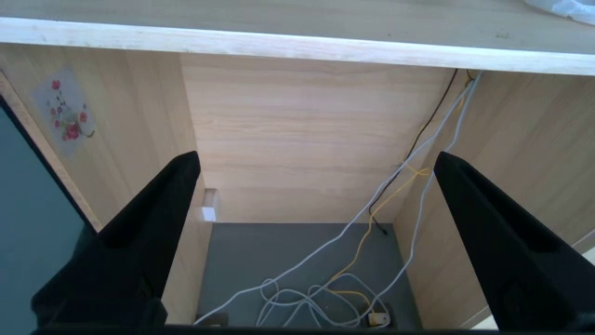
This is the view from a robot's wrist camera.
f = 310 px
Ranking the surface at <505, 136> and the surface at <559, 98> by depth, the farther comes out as the surface at <505, 136>.
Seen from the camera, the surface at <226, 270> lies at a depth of 113.3 cm.
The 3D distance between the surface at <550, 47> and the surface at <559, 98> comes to 47.1 cm.
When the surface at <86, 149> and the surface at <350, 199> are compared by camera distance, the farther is the surface at <350, 199>.
